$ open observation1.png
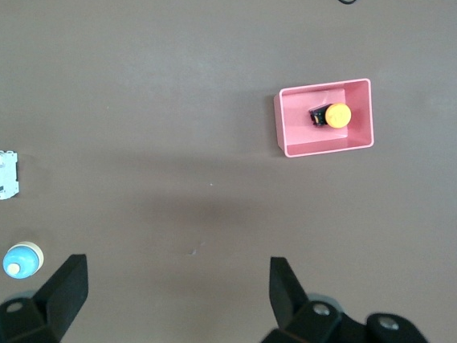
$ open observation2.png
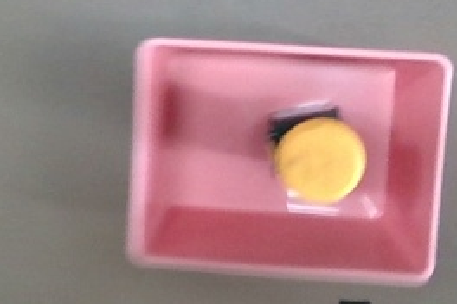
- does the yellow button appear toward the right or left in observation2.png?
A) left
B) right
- B) right
